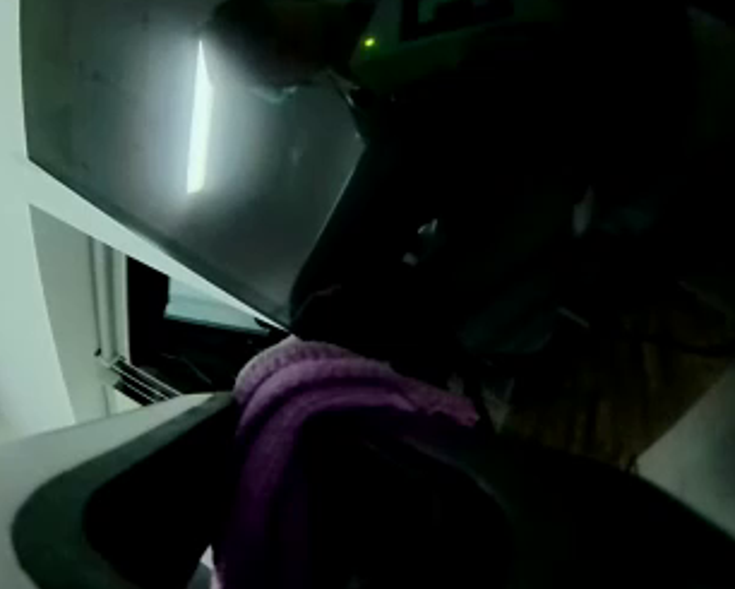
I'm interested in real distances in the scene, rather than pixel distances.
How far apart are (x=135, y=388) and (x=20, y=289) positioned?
1.906 ft

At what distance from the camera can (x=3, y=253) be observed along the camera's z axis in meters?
0.729

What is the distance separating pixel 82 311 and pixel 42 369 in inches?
14.76

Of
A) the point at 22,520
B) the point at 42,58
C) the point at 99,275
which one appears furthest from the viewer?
the point at 99,275

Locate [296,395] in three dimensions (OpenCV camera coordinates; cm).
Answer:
(-1.8, 2.7, 9.6)

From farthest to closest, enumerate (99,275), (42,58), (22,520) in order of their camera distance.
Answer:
1. (99,275)
2. (42,58)
3. (22,520)

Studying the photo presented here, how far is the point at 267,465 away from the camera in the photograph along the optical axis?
91 millimetres

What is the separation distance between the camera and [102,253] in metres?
0.878

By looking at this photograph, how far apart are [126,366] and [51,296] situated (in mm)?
464

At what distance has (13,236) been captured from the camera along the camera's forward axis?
675 mm

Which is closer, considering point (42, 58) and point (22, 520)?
point (22, 520)

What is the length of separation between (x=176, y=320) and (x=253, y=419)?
60.31 inches

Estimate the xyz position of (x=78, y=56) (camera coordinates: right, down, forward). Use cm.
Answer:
(-10.0, -8.3, 8.4)

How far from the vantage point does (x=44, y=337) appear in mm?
895

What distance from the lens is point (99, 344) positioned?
1.107 m

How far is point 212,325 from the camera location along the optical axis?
4.856 ft

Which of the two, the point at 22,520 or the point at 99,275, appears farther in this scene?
the point at 99,275

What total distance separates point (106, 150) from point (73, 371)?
1.340 metres

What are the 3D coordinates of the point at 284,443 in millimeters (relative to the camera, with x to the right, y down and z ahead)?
(-20, 39, 93)

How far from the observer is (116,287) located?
37.77 inches

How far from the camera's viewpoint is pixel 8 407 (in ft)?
4.943

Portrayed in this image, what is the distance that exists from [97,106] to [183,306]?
149.6 cm
